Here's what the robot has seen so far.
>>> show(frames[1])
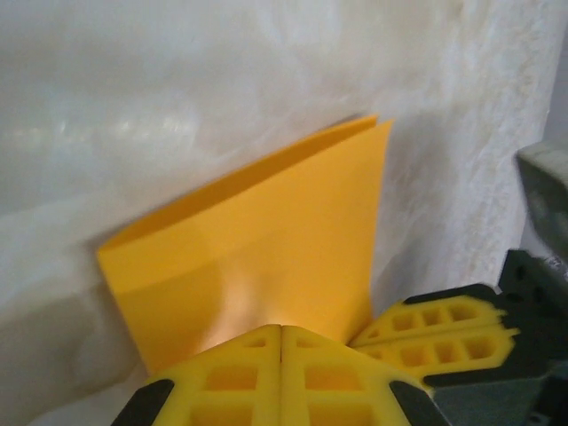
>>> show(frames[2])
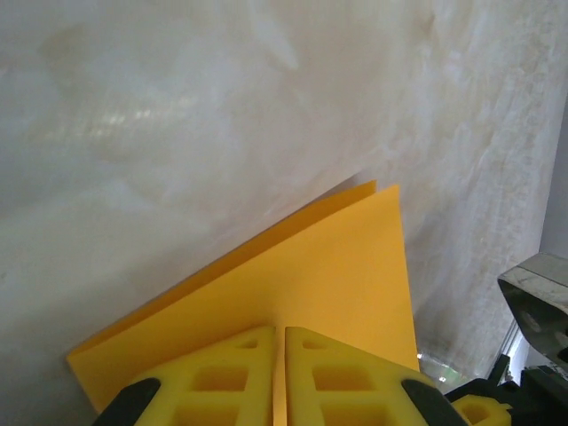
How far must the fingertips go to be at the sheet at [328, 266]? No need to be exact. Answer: 0.03 metres.
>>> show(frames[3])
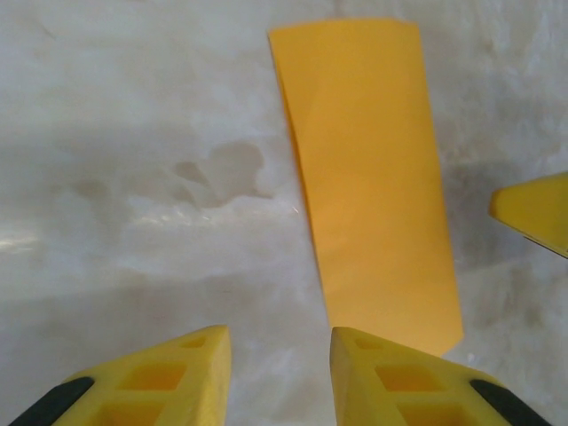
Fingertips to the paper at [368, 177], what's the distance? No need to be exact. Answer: 0.12 metres.
